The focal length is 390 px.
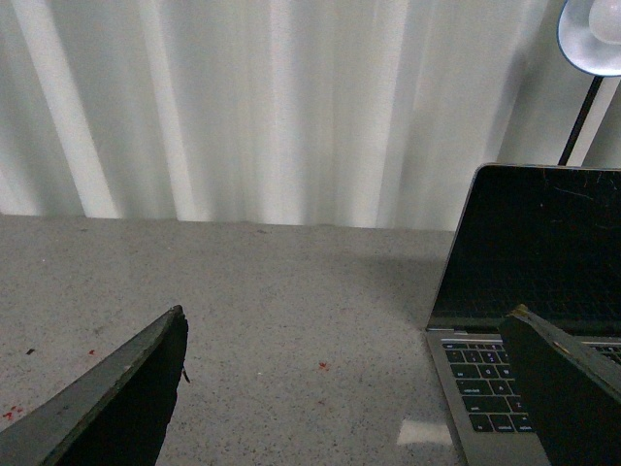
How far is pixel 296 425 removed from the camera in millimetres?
335

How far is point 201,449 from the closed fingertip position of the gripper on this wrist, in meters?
0.277

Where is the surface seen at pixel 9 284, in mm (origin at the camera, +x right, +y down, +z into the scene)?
(-376, 57, 479)

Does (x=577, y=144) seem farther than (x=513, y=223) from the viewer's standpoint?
Yes

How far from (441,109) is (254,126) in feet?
0.882

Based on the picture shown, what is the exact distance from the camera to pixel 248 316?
1.468 ft

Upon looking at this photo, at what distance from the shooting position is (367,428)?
33.5 centimetres

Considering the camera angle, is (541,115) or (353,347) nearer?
(353,347)

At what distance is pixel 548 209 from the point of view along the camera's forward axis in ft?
1.089

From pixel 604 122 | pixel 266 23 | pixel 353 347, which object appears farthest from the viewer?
pixel 604 122

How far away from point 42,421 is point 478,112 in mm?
589

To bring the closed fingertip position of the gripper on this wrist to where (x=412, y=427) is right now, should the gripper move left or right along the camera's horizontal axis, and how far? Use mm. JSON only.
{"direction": "right", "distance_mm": 81}

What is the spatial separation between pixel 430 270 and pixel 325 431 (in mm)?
286

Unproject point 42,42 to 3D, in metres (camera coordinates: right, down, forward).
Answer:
(-0.338, -0.247, 0.483)

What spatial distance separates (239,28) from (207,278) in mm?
321

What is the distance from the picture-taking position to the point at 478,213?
1.103 feet

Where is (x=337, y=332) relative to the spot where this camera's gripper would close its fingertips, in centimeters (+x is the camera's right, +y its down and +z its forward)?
(2.1, 8.3, 33.0)

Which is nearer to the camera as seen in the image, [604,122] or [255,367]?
[255,367]

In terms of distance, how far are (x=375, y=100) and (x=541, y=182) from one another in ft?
0.898

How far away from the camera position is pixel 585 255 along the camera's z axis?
361 millimetres

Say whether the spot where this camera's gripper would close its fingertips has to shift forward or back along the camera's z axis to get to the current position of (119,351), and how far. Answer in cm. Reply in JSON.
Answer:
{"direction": "back", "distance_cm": 2.4}

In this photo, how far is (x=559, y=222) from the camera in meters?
0.340

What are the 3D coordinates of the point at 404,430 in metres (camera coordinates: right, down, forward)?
(0.081, 0.166, 0.334)

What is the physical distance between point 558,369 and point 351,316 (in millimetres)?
381

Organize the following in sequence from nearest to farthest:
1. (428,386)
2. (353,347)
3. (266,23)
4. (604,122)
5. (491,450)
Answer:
(491,450) < (428,386) < (353,347) < (266,23) < (604,122)

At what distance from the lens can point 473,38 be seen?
1.616ft

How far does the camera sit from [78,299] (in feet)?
1.511
